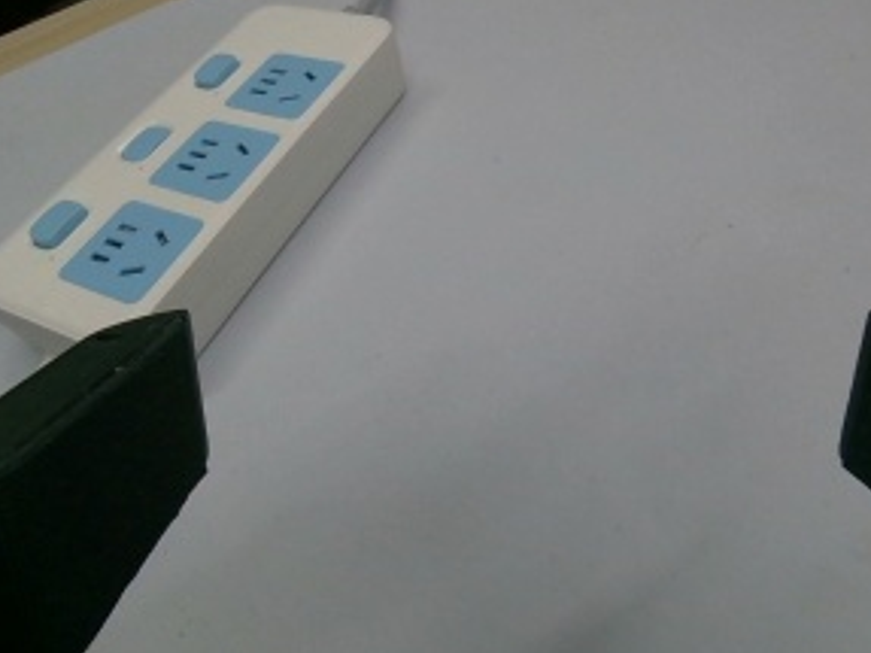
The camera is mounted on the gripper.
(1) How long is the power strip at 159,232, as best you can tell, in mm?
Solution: I make the power strip at 159,232 about 166 mm.
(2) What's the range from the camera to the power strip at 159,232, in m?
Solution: Estimated at 0.200 m.
